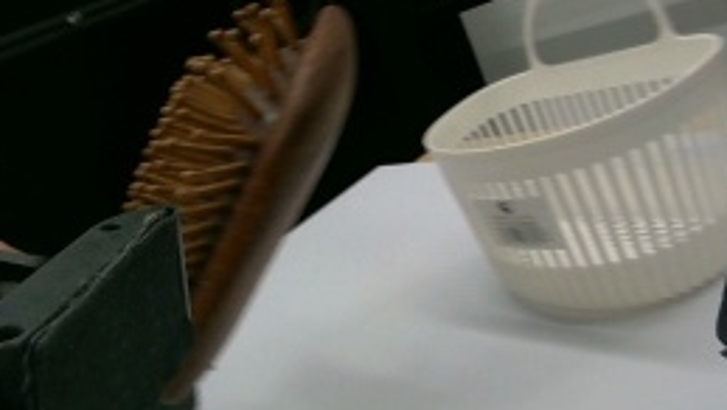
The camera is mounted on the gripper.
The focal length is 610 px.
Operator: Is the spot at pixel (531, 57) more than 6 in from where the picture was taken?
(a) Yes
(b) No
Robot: a
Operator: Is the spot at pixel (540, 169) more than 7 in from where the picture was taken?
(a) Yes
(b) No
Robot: a
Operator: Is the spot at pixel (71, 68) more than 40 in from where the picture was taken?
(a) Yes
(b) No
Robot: a
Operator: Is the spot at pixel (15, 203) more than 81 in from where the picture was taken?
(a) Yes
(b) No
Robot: b
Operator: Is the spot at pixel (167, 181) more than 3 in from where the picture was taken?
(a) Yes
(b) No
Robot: a
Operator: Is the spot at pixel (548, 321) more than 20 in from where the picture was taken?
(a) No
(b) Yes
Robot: a
